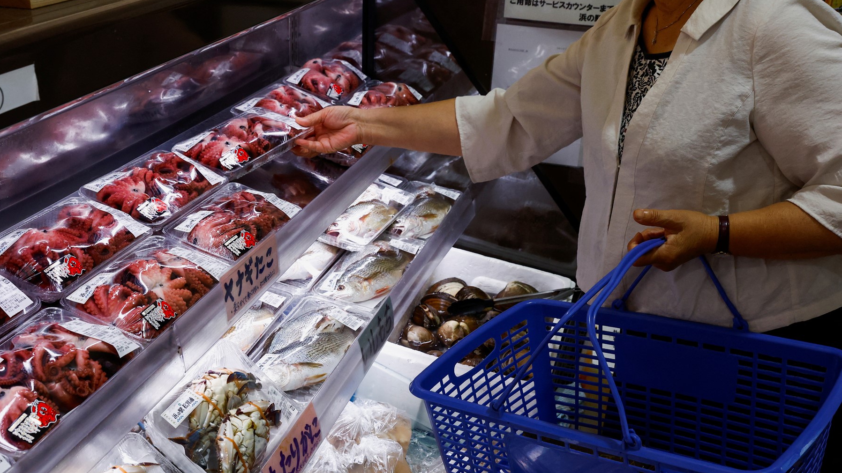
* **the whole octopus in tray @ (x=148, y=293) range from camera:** 104.2 centimetres.
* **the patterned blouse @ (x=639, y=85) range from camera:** 110.7 centimetres.
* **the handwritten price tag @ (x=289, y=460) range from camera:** 108.3 centimetres.
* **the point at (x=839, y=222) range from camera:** 100.9 centimetres.
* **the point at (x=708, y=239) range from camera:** 103.6 centimetres.
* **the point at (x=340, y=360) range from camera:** 121.1 centimetres.
